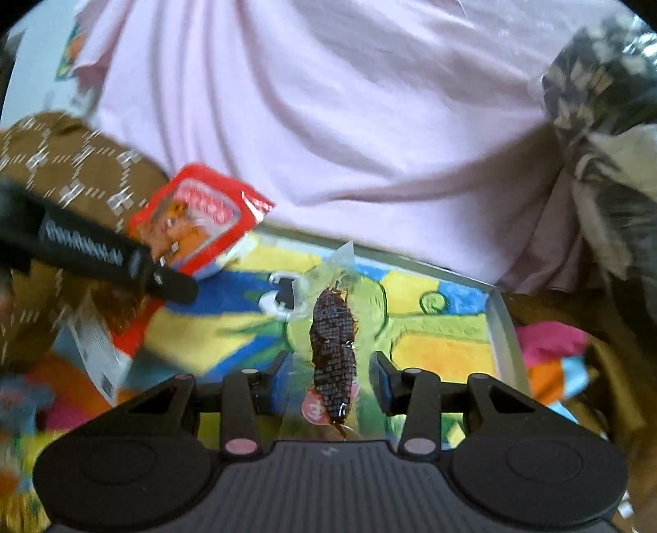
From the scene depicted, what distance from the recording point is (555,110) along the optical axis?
0.706 ft

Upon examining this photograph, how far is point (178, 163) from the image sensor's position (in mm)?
363

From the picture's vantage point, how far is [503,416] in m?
0.062

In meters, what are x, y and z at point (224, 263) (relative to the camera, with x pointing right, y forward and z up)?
(-0.126, 0.348, 0.026)

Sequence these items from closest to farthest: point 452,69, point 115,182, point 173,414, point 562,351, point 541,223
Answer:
point 173,414
point 562,351
point 115,182
point 452,69
point 541,223

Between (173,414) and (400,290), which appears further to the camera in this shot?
(400,290)

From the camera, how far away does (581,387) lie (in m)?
0.197

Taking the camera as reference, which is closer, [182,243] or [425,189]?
[182,243]

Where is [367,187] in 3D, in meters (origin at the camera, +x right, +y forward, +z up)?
(0.046, 0.372, 0.124)

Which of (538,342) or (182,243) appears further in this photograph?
(538,342)

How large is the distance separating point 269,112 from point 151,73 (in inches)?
8.64

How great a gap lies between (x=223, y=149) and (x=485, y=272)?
396 millimetres

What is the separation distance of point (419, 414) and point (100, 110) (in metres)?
0.589

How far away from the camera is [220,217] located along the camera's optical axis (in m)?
0.180

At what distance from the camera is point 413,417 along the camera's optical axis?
0.224ft

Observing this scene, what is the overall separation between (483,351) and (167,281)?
0.302m

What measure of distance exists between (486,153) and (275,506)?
428mm

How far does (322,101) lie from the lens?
0.352 metres

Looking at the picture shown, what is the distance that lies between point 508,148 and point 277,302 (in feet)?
1.192

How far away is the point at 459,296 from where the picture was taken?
1.186 feet

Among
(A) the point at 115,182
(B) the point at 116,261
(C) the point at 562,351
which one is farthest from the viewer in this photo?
(A) the point at 115,182

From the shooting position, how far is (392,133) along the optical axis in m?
0.356

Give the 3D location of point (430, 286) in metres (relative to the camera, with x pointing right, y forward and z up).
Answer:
(0.125, 0.369, -0.002)
